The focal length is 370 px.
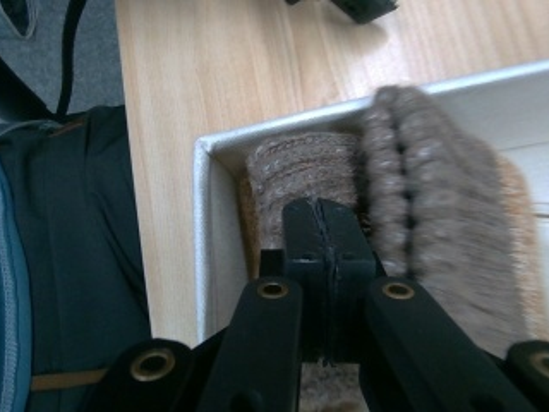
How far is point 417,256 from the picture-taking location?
3.97 inches

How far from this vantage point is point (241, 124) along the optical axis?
236mm

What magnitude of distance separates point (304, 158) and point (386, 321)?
0.237 feet

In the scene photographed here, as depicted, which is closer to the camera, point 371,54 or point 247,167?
point 247,167

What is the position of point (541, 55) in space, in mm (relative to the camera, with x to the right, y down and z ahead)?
(162, -91, 221)

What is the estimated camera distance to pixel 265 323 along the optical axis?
0.061 metres

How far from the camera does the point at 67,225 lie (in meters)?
0.301

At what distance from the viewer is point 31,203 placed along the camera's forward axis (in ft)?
1.006

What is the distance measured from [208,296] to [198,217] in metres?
0.026

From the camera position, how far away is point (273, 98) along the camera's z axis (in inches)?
9.30

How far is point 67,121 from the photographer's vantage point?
438 millimetres

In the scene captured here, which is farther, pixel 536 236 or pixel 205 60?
pixel 205 60

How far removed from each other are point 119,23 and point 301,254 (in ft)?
0.827

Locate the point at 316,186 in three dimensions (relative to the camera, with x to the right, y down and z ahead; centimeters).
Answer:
(1.4, -0.7, 12.6)

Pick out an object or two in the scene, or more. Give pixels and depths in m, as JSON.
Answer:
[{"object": "brown knitted cloth", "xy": [434, 213], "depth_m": 0.105}]

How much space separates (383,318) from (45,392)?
29.3 centimetres

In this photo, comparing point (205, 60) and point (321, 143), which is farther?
point (205, 60)

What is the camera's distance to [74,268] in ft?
0.952
